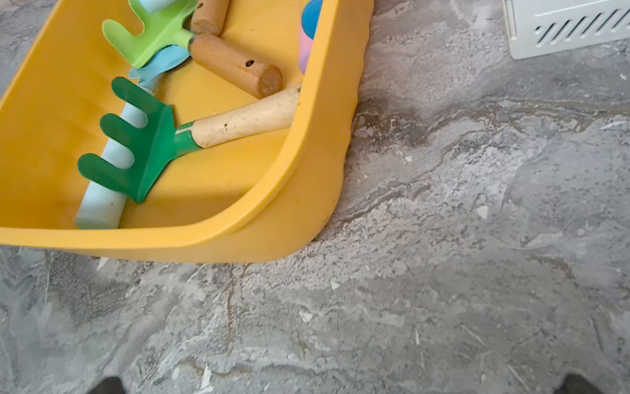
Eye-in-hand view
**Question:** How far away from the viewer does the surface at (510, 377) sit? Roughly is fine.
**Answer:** 172 mm

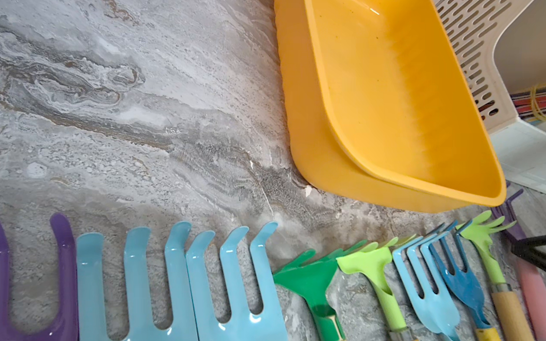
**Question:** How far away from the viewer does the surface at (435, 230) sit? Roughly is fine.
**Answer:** 326 mm

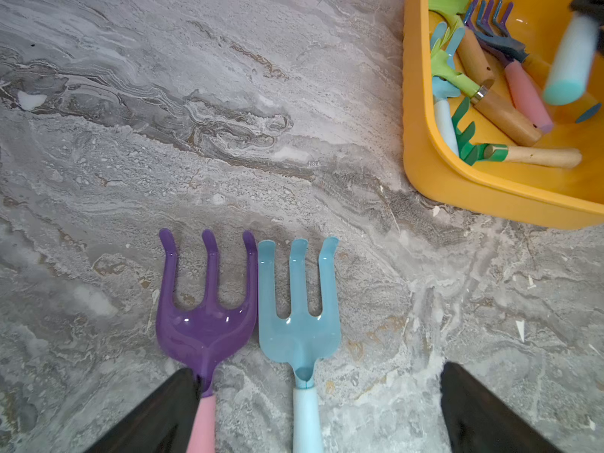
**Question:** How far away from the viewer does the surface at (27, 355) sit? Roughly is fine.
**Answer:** 178 mm

